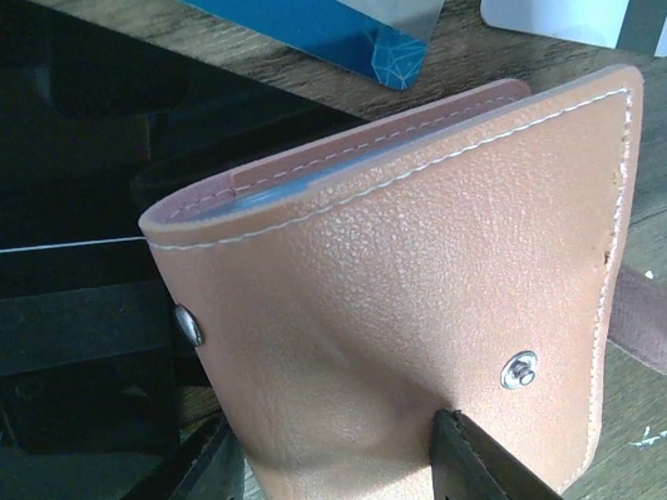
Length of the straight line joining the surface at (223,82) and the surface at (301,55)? 0.013 meters
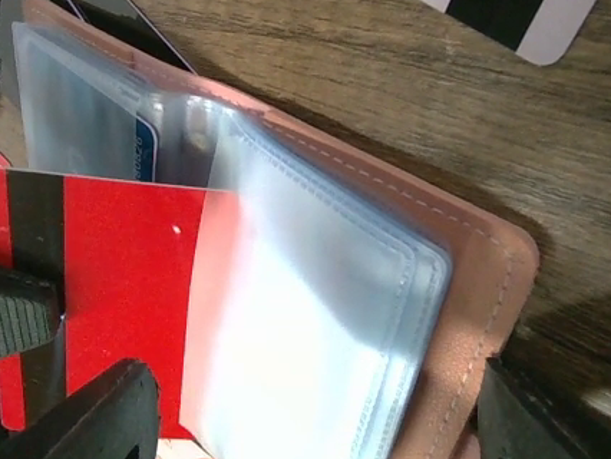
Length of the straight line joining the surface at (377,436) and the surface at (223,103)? 0.073 meters
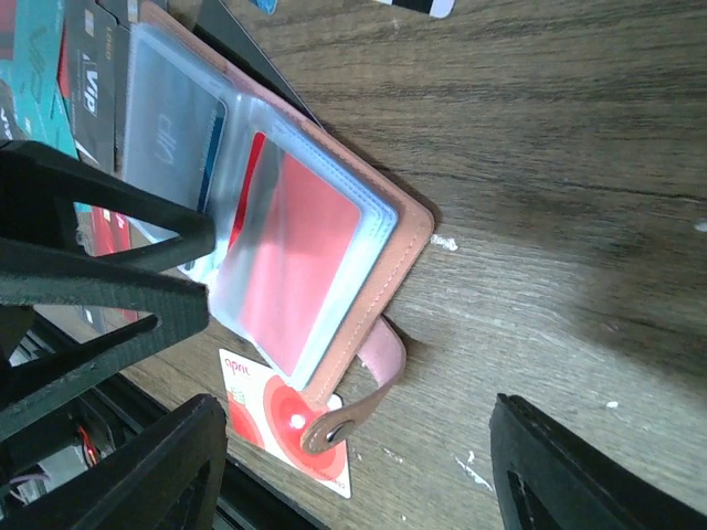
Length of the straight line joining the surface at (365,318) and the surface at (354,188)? 0.046 meters
